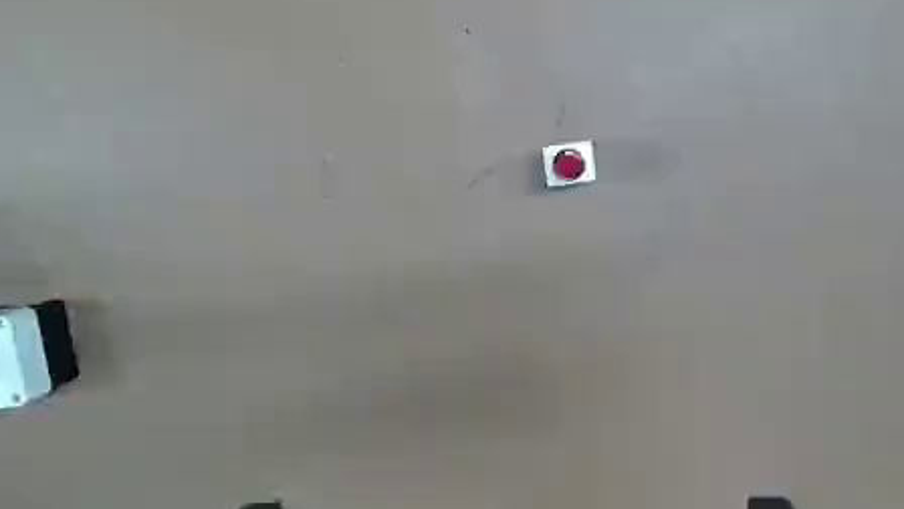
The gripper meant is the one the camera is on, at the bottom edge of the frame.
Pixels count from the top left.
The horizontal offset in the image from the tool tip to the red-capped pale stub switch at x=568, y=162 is 0.3 inches right.
